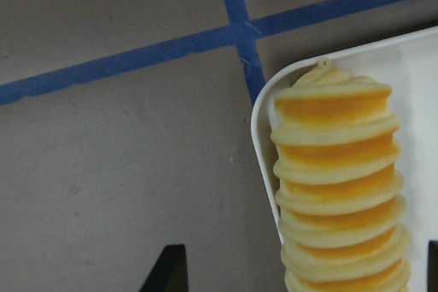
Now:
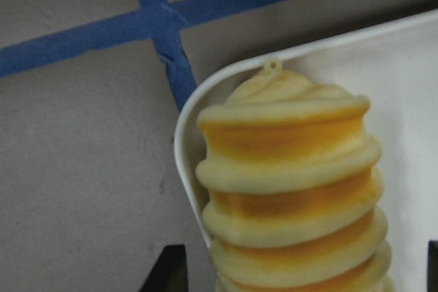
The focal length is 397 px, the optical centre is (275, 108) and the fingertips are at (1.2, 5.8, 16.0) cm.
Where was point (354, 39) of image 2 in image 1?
[379, 46]
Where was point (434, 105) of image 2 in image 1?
[435, 95]
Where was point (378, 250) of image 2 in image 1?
[398, 196]
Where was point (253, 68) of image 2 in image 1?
[310, 65]
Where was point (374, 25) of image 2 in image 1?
[392, 37]
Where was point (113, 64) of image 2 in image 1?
[207, 63]
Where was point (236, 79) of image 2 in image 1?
[295, 75]
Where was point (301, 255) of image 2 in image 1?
[347, 190]
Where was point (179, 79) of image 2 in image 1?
[253, 75]
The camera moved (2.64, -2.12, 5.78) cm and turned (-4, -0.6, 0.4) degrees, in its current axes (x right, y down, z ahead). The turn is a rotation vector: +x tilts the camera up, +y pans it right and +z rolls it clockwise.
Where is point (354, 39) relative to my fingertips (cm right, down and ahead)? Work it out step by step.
Same point in image 1: (379, 46)
Lens distortion: small
Without the rotation = (379, 46) rotated by (4, 0.6, -0.4) degrees = (384, 16)
Parallax in x = 384 - 354 = 30 px
Pixels from centre = 384 - 275 = 109 px
Depth = (focal length * move right - pixels from centre * move ahead) / parallax = (397 * 2.64 - 109 * 5.78) / 30 = (1048.08 - 630.02) / 30 = 418.06 / 30 = 13.9 cm
Right of the camera = (x - centre x) * depth / focal length = (354 - 275) * 13.9 / 397 = 2.8 cm
Down from the camera = (y - centre y) * depth / focal length = (39 - 108) * 13.9 / 397 = -2.4 cm
Offset = (right, down, depth) - fingertips = (2.8, -2.4, 13.9) - (1.2, 5.8, 16.0) = (1.6, -8.2, -2.1) cm
Between the fingers? no
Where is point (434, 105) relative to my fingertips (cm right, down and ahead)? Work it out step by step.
Same point in image 1: (435, 95)
Lens distortion: small
Without the rotation = (435, 95) rotated by (4, 0.6, -0.4) degrees = (440, 66)
Parallax in y = 66 - 105 = -39 px
Pixels from centre = 66 - 108 = -42 px
Depth = (focal length * move down - pixels from centre * move ahead) / parallax = (397 * (-2.12) - (-42) * 5.78) / (-39) = (-841.64 - (-242.76)) / (-39) = -598.88 / (-39) = 15.4 cm
Right of the camera = (x - centre x) * depth / focal length = (434 - 275) * 15.4 / 397 = 6.2 cm
Down from the camera = (y - centre y) * depth / focal length = (105 - 108) * 15.4 / 397 = -0.1 cm
Offset = (right, down, depth) - fingertips = (6.2, -0.1, 15.4) - (1.2, 5.8, 16.0) = (5.0, -5.9, -0.6) cm
Between the fingers? no
